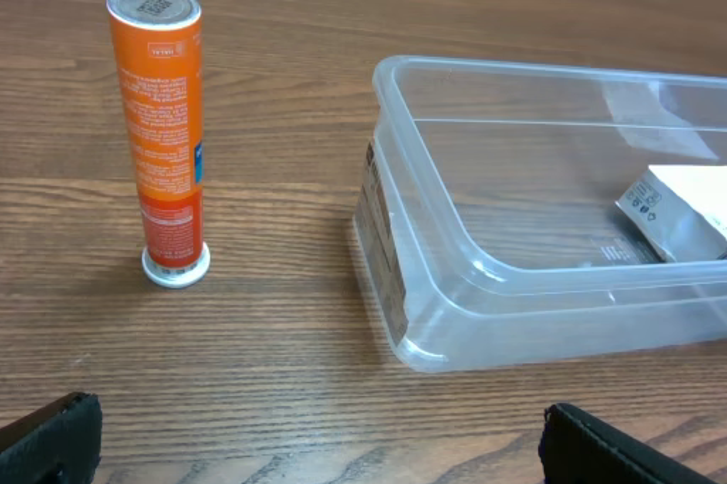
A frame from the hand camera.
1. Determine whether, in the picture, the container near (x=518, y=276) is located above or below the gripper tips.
above
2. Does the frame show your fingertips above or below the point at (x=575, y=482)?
above
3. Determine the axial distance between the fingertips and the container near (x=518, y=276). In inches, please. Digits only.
2.6
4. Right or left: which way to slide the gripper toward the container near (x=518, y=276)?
right
